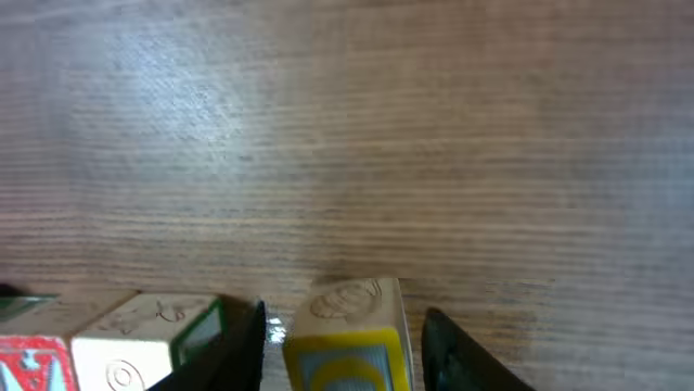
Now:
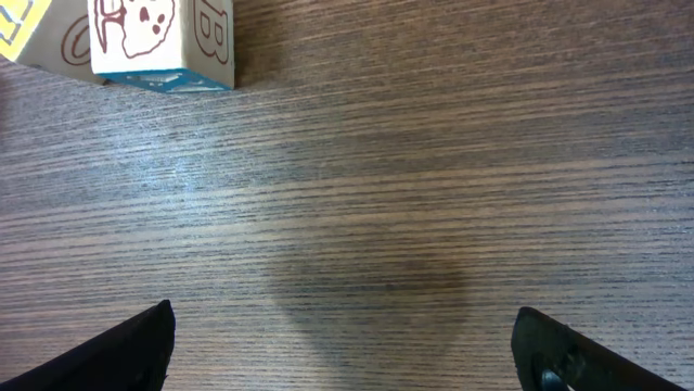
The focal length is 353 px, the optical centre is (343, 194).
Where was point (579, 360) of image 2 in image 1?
on the gripper
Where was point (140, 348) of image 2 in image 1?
on the gripper
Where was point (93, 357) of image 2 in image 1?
on the gripper
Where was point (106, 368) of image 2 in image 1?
on the gripper
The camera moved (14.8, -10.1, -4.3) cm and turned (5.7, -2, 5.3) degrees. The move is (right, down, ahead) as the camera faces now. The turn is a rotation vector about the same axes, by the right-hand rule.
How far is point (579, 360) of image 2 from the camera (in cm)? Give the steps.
In image 1: it moves with the camera, so can't triangulate
Estimated depth ≈ 6.9 cm
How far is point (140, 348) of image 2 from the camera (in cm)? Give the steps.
In image 1: it moves with the camera, so can't triangulate
Estimated depth ≈ 7.9 cm
